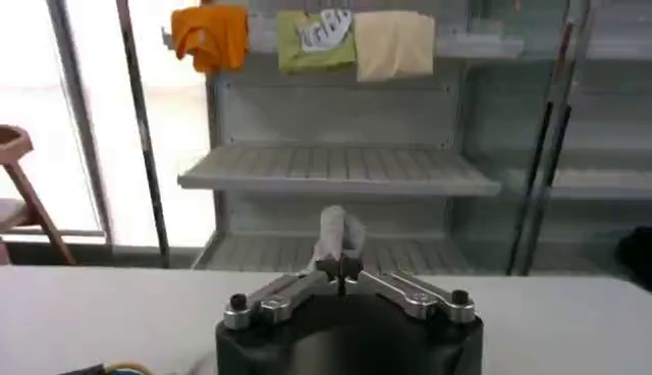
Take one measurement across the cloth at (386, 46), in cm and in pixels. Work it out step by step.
Physical size ≈ 18.9 cm
Edges: (356, 46), (433, 46)
Apparent size = 433 - 356 = 77 px
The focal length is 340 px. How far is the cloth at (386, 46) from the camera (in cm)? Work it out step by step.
Depth = focal length · physical size / apparent size = 340 · 18.9 / 77 = 83.5 cm
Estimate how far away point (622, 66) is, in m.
1.171
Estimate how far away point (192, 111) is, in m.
1.460
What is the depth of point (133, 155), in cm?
156.5
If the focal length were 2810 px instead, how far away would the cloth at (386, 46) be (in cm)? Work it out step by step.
Depth = focal length · physical size / apparent size = 2810 · 18.9 / 77 = 689.7 cm
